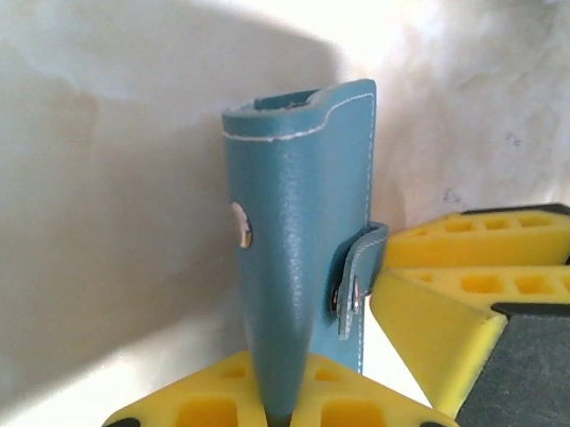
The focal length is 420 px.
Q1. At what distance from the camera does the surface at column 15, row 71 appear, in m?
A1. about 0.075 m

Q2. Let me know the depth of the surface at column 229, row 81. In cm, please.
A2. about 10.2 cm

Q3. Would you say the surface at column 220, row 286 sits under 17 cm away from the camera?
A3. yes

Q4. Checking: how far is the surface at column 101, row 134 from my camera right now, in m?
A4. about 0.087 m

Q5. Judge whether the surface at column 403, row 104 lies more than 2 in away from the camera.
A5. yes

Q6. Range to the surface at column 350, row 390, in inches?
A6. about 2.9 in

